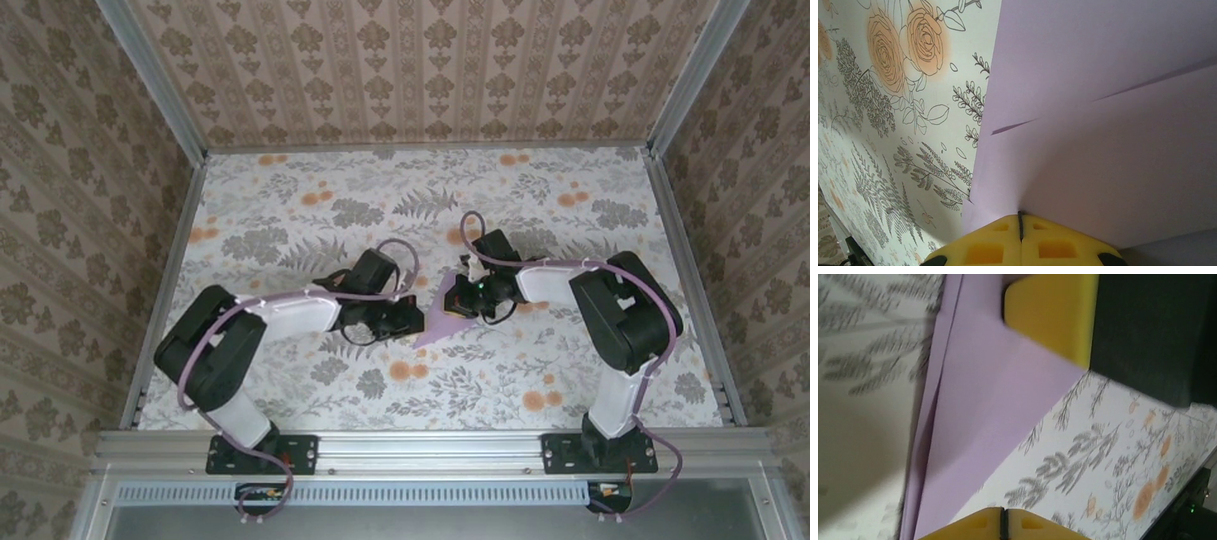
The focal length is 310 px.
Robot, how far are your fingertips from the paper at <979, 411> in centimetres?
4.6 cm.
